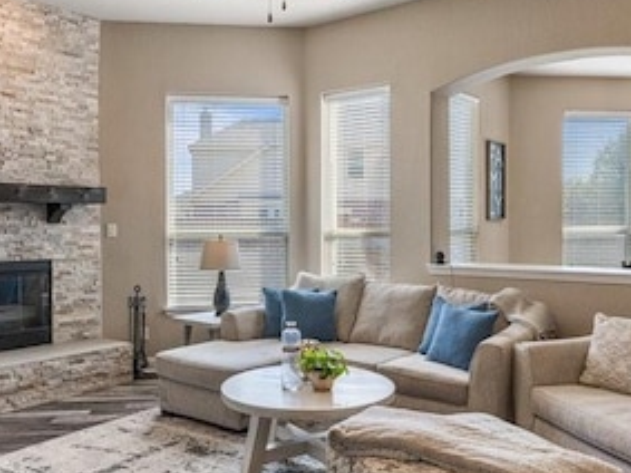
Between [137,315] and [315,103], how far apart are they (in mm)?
2468

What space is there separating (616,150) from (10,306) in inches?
253

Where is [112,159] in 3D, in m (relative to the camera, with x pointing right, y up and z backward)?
(-1.81, 0.69, -5.99)

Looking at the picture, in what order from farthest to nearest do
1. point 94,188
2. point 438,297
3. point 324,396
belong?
point 94,188, point 438,297, point 324,396

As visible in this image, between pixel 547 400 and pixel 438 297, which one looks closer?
pixel 547 400

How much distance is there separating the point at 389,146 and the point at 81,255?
2.81m

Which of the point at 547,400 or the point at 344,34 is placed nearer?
the point at 547,400

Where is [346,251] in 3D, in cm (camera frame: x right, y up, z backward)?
(28, -13, -606)

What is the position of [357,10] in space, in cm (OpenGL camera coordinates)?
(36, 192, -570)

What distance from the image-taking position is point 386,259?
577 cm

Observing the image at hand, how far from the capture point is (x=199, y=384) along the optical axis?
14.6 ft

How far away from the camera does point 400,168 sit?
5.63 m

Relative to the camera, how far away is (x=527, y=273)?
16.1 ft

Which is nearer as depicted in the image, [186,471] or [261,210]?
[186,471]

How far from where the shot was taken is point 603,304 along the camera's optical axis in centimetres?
453

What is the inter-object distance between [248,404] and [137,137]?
11.3ft

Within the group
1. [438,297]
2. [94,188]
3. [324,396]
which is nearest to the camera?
[324,396]

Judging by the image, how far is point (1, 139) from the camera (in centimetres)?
531

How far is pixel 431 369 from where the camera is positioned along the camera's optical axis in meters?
4.22

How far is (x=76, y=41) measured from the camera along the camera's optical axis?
5809 millimetres

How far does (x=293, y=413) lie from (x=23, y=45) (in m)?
3.99

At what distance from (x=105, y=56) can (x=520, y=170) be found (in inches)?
176

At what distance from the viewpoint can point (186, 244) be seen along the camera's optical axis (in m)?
6.16
